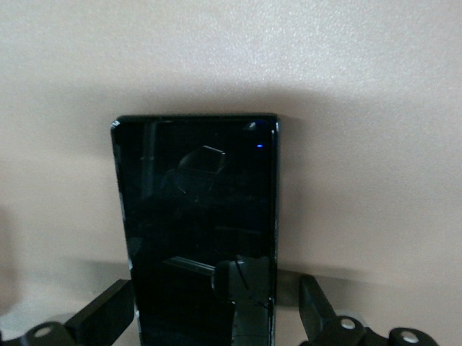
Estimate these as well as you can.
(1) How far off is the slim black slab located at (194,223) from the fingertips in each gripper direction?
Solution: left: 1 cm, up: 4 cm and back: 4 cm
